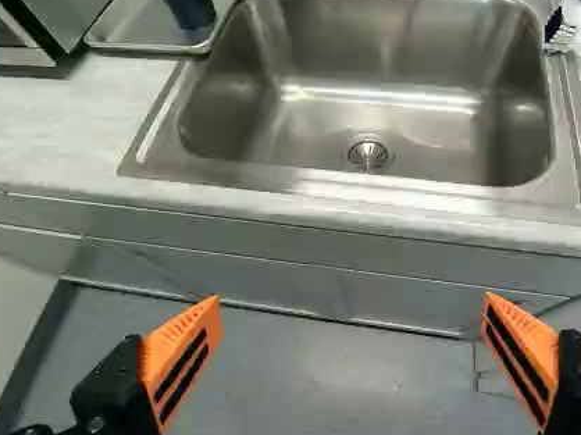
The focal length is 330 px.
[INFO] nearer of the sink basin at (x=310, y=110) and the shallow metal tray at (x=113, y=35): the shallow metal tray
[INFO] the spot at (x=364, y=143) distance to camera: 711 mm
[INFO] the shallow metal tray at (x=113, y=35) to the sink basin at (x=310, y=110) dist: 382 mm
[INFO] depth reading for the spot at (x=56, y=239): 780 mm
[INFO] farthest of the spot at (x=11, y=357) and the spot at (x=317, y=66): the spot at (x=11, y=357)
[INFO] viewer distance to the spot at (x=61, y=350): 1332 mm
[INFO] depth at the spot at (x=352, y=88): 758 mm
